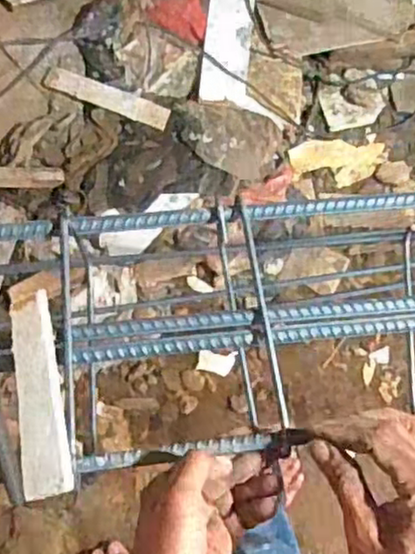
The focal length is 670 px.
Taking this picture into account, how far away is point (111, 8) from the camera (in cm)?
136.7

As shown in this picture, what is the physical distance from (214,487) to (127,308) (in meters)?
0.876

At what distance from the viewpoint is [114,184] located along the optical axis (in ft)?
4.419

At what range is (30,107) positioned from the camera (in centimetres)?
138.4

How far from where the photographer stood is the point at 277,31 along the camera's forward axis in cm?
148.7

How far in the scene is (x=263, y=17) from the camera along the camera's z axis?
1.484 m

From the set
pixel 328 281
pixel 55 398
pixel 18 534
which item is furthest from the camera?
pixel 328 281

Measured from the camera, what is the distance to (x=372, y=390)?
4.373 feet

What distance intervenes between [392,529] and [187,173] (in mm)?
986

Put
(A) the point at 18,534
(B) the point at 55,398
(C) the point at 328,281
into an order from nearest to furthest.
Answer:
(B) the point at 55,398 < (A) the point at 18,534 < (C) the point at 328,281

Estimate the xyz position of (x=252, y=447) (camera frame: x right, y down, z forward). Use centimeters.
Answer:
(3.4, 12.8, 51.0)

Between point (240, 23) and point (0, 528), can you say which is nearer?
point (0, 528)

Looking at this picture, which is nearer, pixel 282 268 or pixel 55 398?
pixel 55 398

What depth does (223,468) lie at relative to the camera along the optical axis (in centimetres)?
48.3

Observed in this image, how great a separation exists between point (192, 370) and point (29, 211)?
47.1 cm

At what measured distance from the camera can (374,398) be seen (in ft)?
4.370

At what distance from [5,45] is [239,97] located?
0.491 metres

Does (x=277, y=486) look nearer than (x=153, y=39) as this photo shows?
Yes

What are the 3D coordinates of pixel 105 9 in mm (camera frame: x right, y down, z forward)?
(-213, -557, 1359)

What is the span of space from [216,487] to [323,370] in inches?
33.35

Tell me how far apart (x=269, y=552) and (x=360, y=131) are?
0.907 m

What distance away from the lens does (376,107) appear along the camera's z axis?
1479 mm

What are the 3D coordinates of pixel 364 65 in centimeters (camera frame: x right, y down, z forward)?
(36.1, -48.6, 149.5)
